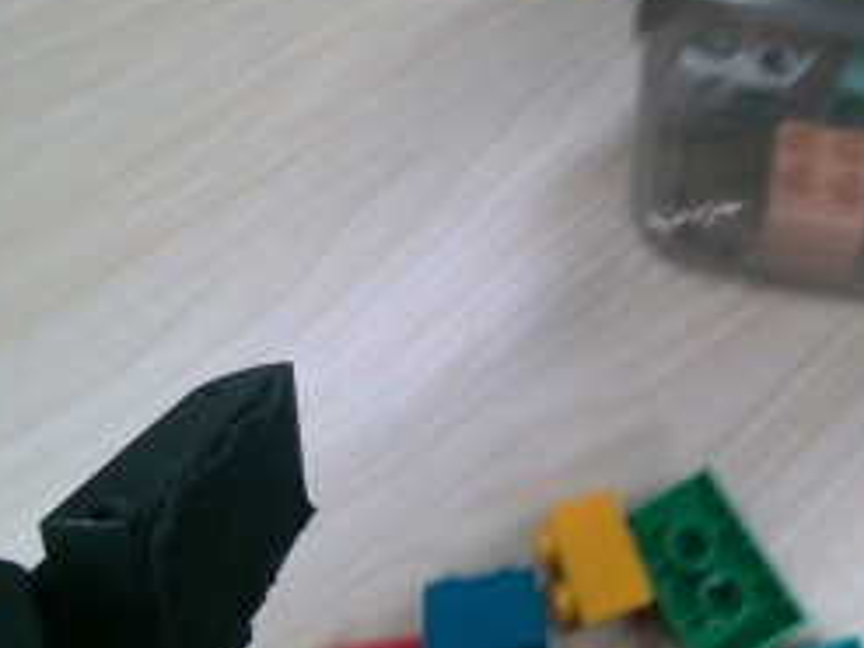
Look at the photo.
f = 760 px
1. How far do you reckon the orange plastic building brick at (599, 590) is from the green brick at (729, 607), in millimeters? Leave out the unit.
39
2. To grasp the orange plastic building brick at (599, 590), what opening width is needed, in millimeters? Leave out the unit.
22
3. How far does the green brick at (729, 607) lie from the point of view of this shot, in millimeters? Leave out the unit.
205
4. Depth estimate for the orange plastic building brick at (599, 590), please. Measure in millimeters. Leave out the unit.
195
